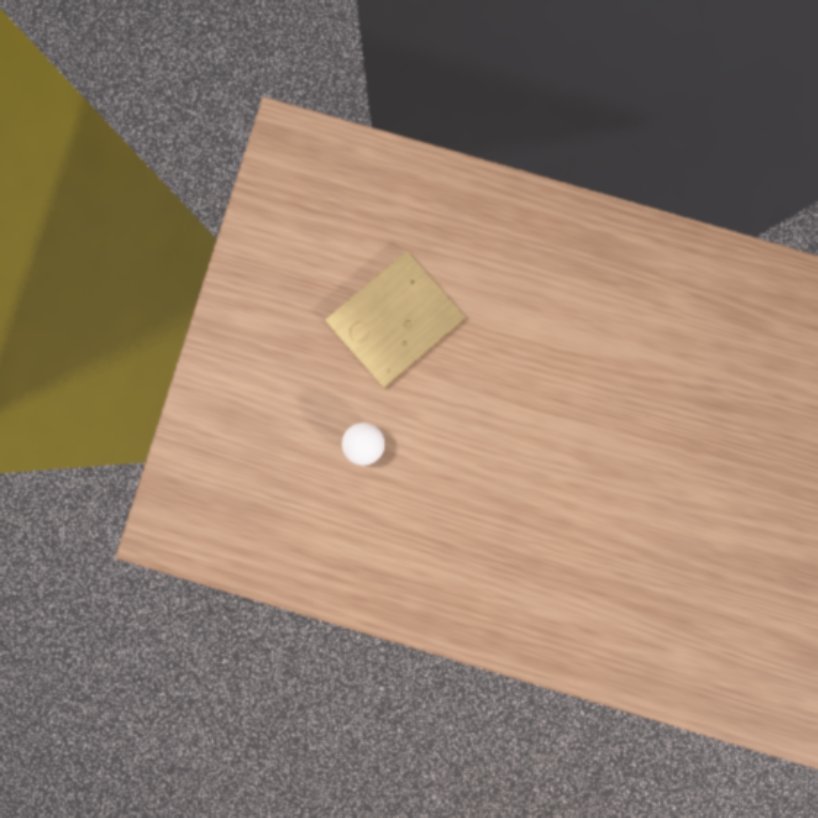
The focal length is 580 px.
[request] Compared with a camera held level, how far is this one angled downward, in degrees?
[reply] 87°.
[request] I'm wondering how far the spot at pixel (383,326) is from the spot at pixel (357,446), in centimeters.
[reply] 13.1 cm.
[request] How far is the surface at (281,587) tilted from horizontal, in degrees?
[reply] 0°.
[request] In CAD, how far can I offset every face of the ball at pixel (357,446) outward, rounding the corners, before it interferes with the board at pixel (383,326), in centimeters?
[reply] 4.1 cm.
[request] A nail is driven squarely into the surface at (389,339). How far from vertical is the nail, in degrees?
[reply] 0°.
